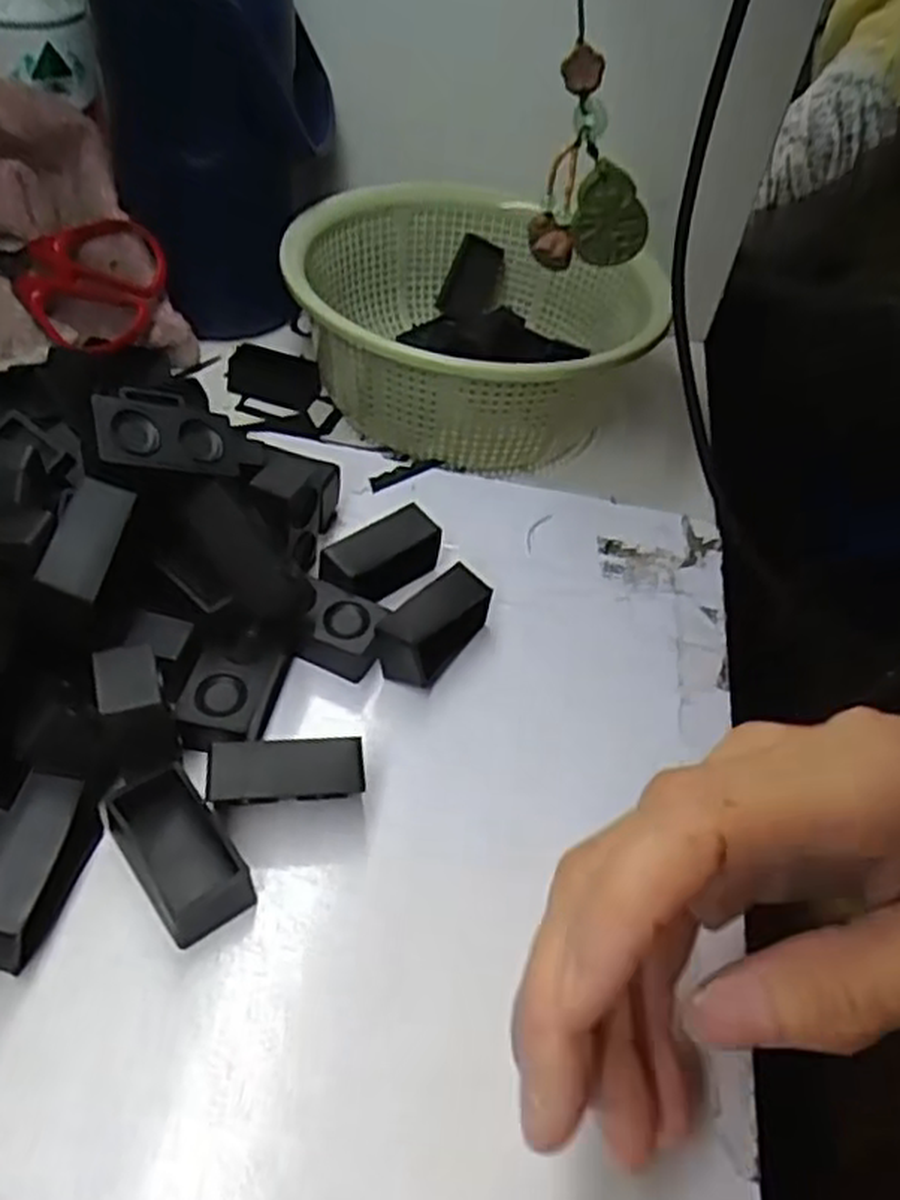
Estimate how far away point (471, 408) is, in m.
0.404
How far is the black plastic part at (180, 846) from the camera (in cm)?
23.9
